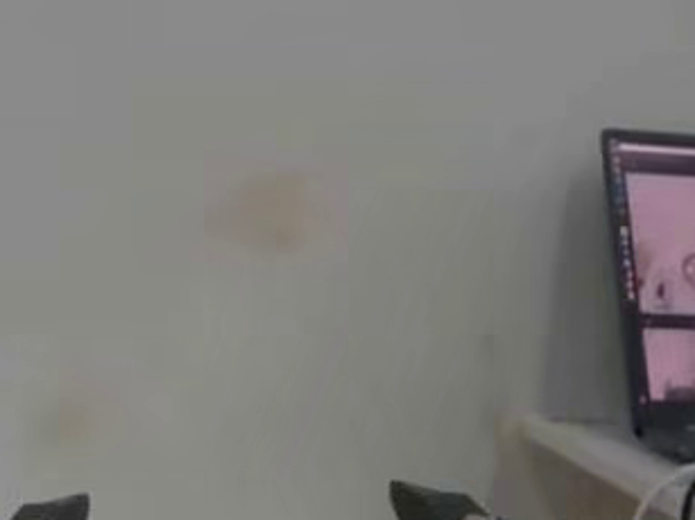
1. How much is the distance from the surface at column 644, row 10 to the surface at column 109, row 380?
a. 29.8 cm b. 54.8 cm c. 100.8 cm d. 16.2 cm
b
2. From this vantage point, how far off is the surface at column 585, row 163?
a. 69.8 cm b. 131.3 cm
a
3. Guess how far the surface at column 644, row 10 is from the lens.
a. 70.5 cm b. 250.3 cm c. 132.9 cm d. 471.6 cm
a
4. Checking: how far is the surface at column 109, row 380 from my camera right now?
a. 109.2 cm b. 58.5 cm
b
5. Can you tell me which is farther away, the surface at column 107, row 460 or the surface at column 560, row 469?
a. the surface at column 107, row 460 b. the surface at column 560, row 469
b
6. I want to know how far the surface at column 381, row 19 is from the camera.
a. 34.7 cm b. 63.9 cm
b
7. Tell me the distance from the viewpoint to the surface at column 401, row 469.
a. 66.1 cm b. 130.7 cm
a
